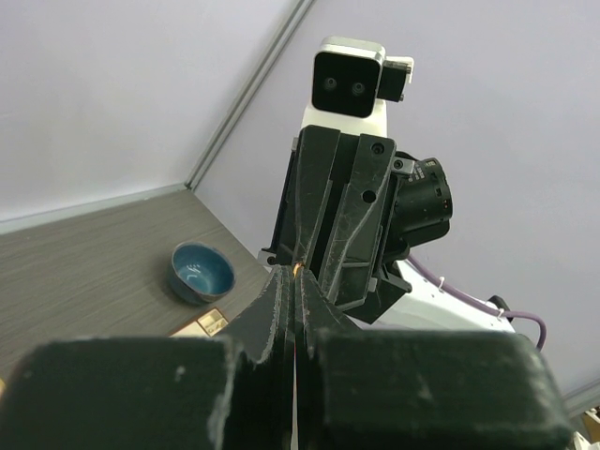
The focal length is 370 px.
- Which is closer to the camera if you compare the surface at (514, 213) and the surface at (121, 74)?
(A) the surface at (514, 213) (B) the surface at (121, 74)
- B
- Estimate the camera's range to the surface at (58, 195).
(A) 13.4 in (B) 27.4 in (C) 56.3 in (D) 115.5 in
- B
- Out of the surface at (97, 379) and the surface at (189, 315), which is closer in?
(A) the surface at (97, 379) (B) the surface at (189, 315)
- A
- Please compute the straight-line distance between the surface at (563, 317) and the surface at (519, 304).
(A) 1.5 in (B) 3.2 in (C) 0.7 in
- B
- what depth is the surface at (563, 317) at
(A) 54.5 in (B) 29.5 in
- B
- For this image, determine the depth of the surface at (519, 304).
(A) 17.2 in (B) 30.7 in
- B
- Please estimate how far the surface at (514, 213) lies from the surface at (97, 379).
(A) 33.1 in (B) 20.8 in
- A
